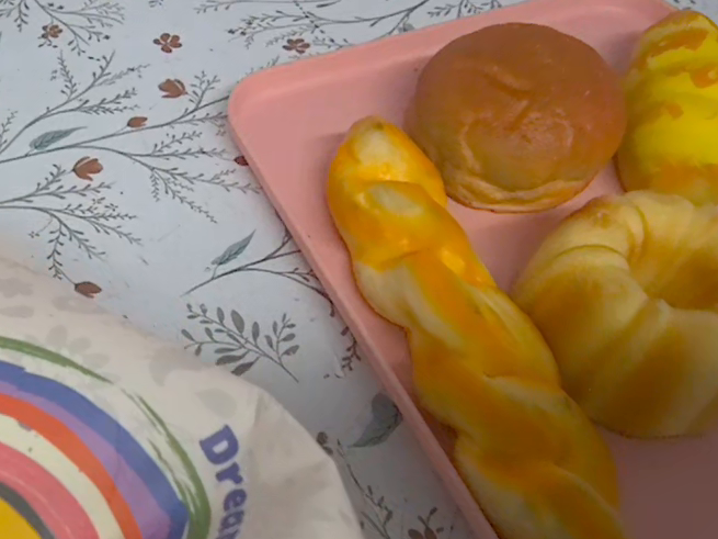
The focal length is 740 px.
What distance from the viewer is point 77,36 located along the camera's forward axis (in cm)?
42.3

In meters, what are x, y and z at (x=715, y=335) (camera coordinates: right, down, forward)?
(0.116, 0.024, 0.315)

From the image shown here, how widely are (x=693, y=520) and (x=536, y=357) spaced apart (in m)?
0.077

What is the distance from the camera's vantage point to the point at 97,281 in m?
0.319

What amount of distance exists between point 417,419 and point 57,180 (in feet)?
0.659

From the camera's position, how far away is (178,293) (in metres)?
0.327

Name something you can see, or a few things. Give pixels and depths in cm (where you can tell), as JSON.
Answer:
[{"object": "ring cake", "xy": [658, 311]}, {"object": "braided stick", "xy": [469, 346], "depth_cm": 30.7}, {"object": "brown bun", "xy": [515, 110], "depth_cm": 37.6}, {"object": "yellow roll", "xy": [691, 104], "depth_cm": 41.5}]

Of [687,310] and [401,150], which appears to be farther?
[401,150]

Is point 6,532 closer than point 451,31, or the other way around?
point 6,532

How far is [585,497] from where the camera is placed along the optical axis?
280mm

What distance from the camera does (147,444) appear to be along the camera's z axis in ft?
0.413

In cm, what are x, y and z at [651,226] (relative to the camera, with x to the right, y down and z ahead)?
(10.5, -1.3, 34.8)

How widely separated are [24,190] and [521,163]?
23.0 cm

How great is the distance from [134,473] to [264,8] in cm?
39.4

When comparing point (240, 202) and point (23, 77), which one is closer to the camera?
point (240, 202)

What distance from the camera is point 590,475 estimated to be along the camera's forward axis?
286mm

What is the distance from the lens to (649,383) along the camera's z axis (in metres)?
0.316

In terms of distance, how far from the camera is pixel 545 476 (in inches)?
11.08
